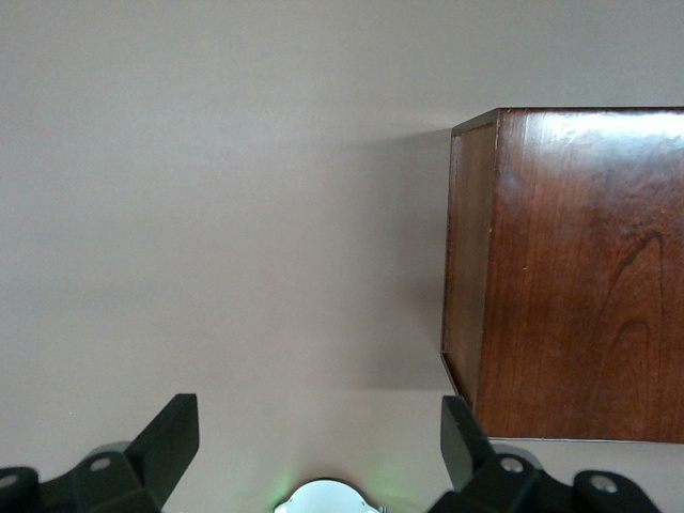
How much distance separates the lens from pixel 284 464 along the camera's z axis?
72.0 cm

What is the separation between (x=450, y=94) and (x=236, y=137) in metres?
0.311

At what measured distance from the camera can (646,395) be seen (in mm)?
431

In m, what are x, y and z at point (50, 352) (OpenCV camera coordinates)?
(-0.498, 0.154, 0.694)

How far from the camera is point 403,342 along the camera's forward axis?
25.93 inches

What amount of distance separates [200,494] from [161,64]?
72.0cm

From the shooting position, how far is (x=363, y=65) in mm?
572

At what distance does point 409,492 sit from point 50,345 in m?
0.663

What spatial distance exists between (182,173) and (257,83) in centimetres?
17.3

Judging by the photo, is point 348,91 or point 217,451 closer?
point 348,91

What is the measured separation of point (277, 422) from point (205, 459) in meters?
0.152

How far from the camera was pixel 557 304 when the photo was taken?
414 millimetres

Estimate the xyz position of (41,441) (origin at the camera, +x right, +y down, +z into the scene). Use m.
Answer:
(-0.543, 0.323, 0.733)

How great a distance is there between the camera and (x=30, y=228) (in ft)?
2.127

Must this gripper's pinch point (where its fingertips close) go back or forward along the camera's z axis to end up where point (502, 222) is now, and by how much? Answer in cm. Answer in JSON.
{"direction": "forward", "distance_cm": 23.7}

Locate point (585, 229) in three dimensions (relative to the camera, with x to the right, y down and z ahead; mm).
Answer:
(232, -31, 397)

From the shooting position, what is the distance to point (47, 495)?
0.100 m

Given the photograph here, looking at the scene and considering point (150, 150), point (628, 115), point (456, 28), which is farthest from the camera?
point (150, 150)

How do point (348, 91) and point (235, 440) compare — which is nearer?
point (348, 91)

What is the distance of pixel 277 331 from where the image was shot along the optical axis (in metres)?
0.666

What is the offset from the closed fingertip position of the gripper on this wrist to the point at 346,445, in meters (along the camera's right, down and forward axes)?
(0.013, 0.252, 0.541)

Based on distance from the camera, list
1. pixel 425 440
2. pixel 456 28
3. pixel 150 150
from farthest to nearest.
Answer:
pixel 425 440
pixel 150 150
pixel 456 28

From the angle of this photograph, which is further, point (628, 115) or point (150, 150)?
point (150, 150)

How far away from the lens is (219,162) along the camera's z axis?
2.008ft

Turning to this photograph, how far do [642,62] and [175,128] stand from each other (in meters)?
0.656

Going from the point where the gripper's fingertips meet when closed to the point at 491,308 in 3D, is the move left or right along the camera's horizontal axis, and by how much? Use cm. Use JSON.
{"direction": "right", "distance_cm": 15.9}

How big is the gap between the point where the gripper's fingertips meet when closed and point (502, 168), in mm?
315
